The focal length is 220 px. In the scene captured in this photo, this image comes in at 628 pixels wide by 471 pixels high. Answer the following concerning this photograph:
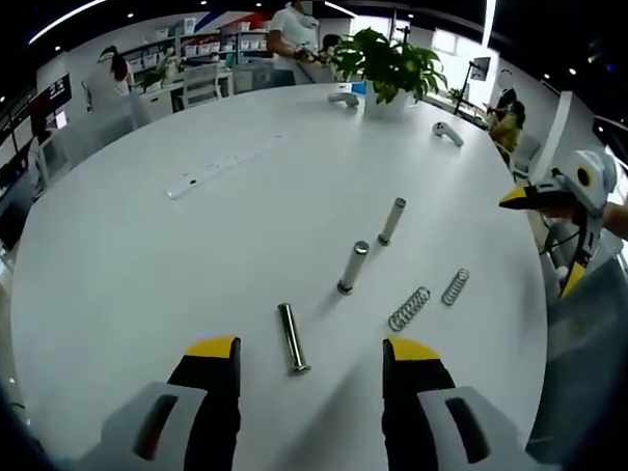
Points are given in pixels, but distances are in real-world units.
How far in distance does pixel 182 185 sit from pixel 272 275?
0.738ft

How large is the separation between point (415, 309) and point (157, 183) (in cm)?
41.4

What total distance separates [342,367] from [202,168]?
354 millimetres

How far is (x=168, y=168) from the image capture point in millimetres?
330

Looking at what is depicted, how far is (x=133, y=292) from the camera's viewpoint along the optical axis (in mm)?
165

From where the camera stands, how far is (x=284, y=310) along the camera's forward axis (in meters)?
0.17

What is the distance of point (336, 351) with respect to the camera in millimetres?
156

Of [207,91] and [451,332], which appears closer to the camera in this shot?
[451,332]

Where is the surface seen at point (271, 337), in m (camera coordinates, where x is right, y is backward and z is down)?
(-0.034, -0.160, 0.082)

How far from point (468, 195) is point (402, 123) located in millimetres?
423

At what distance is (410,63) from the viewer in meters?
0.46

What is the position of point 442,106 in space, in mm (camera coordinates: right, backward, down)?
(1928, -2454, -1956)

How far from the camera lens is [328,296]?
19.1cm

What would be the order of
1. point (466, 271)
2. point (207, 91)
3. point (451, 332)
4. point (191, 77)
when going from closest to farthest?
point (451, 332)
point (466, 271)
point (191, 77)
point (207, 91)

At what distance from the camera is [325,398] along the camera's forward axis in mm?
128

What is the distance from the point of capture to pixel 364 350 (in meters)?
0.16

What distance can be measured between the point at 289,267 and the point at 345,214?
10.5 cm

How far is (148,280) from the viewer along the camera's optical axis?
0.18 meters

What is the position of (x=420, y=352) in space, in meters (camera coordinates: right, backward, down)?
(0.052, -0.086, 0.056)

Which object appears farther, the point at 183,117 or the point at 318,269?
the point at 183,117

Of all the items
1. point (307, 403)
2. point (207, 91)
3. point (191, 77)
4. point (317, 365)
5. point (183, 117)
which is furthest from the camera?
point (207, 91)

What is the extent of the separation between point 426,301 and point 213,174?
0.34m
